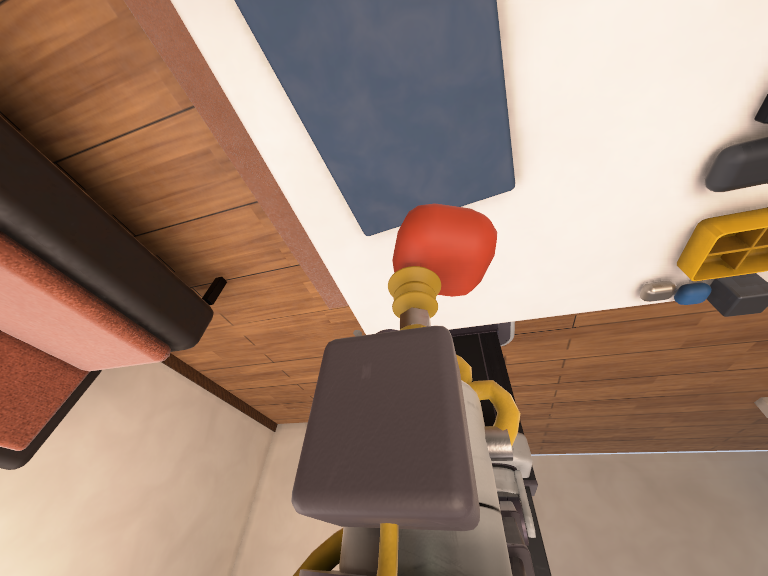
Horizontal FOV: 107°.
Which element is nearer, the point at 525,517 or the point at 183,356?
the point at 525,517

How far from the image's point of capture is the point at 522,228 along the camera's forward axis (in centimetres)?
47.1

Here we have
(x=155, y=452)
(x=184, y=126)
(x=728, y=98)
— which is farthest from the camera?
(x=155, y=452)

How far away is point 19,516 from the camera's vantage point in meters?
1.47

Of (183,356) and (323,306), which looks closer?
(323,306)

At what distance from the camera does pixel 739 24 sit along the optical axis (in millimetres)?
288

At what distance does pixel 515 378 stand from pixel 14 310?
282.9 cm

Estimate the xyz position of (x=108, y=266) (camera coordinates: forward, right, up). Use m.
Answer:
(1.105, -1.063, 0.083)

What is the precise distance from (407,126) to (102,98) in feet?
4.38

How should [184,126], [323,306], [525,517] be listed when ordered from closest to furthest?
[525,517], [184,126], [323,306]

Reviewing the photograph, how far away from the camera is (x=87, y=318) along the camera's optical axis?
1091 mm

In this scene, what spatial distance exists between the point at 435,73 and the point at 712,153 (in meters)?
0.38

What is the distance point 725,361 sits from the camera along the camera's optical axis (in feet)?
6.53

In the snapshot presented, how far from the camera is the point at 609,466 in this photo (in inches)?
136.74

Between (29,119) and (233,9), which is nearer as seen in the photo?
(233,9)

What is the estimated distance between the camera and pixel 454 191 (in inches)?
16.25

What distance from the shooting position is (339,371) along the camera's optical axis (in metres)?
0.07

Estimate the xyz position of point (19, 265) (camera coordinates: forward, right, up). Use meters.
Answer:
(0.926, -1.178, 0.073)

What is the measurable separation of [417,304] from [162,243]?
1.83 meters

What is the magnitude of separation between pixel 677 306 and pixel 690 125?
184.0 centimetres

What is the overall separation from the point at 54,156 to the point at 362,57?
64.84 inches

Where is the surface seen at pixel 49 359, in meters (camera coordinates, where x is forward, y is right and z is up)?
(1.322, -1.544, -0.330)

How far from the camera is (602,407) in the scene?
2619 millimetres
